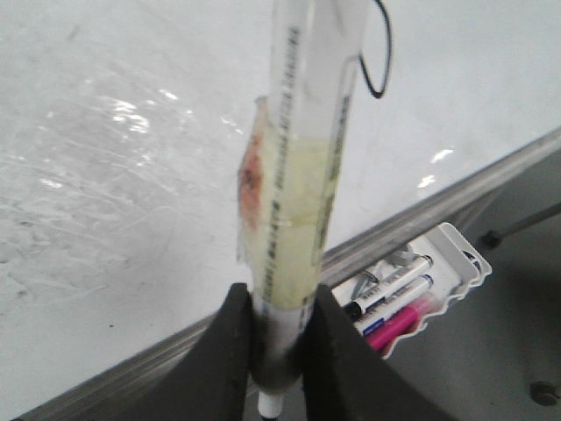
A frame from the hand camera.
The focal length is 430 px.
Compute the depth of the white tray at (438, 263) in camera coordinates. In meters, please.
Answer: 0.480 meters
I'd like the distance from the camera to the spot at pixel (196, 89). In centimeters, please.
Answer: 17.8 centimeters
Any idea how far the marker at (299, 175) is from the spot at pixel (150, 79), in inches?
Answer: 4.1 inches
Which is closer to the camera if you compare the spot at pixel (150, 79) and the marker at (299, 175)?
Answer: the marker at (299, 175)
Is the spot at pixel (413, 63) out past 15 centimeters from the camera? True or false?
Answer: true
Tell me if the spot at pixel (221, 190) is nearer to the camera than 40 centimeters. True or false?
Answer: true
